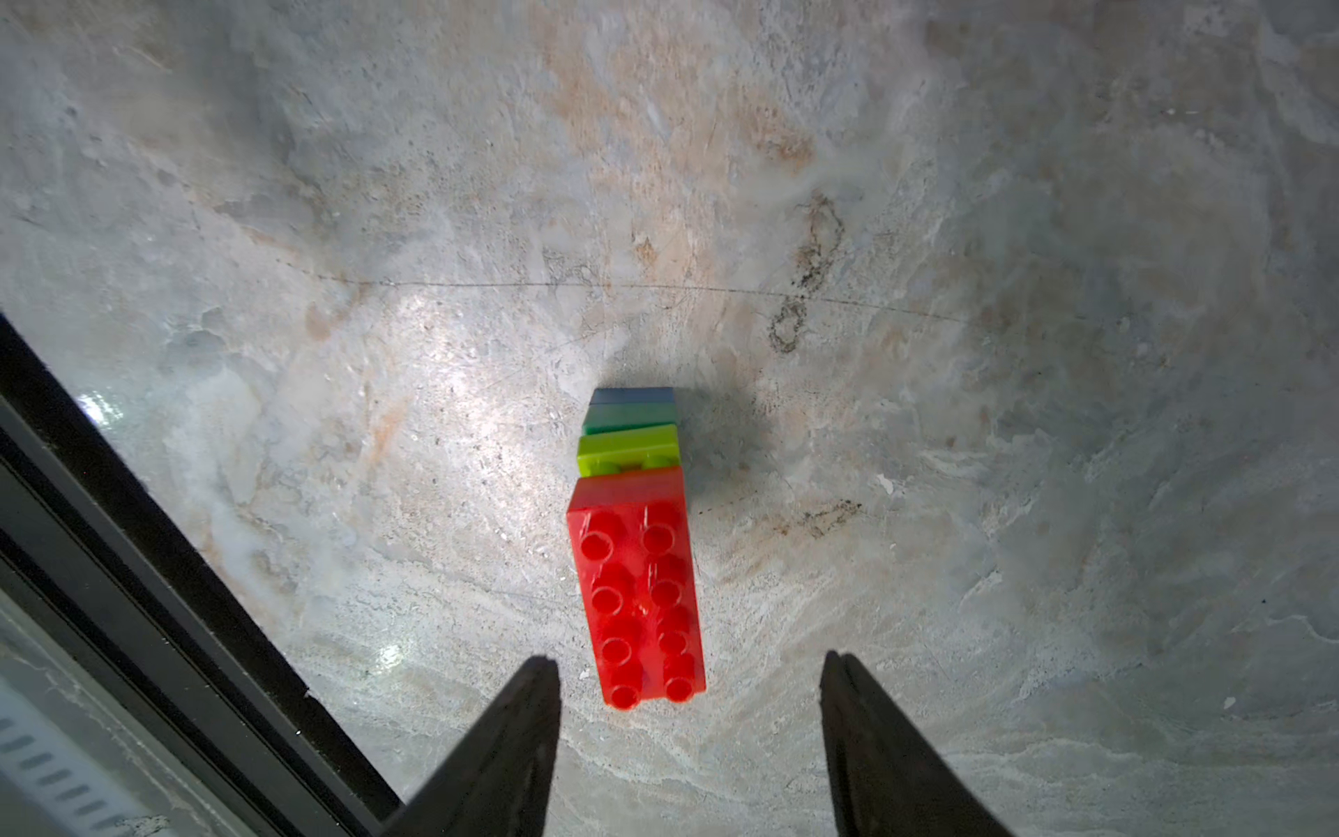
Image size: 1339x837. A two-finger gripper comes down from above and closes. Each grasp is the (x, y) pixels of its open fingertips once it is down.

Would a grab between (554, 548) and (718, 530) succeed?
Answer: Yes

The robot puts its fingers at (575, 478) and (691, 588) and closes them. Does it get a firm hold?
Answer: No

